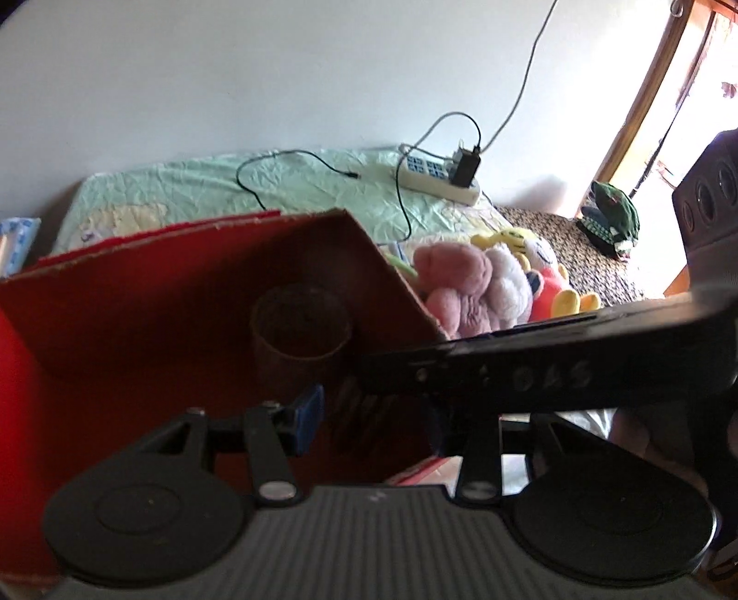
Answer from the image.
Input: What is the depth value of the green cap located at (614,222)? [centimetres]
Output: 98.6 cm
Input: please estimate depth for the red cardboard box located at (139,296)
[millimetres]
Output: 205 mm
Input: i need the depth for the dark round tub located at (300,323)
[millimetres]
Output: 322 mm
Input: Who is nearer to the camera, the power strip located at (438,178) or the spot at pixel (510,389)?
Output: The spot at pixel (510,389)
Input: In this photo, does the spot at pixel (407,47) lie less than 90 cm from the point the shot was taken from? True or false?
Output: True
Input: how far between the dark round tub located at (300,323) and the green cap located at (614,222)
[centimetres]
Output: 116.5 cm
